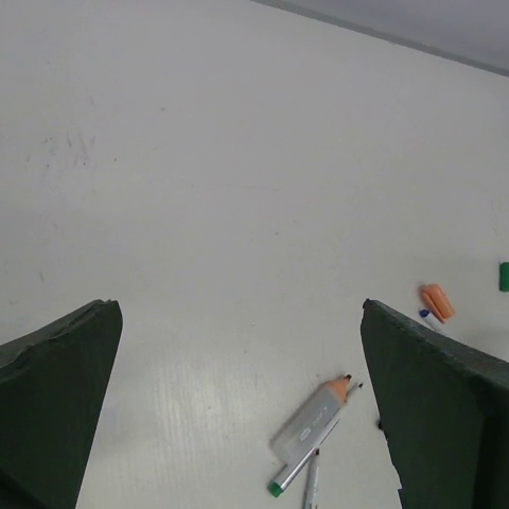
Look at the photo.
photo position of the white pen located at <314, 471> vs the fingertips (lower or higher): lower
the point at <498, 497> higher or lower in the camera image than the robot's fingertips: lower
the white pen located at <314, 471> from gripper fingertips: 11.1 in
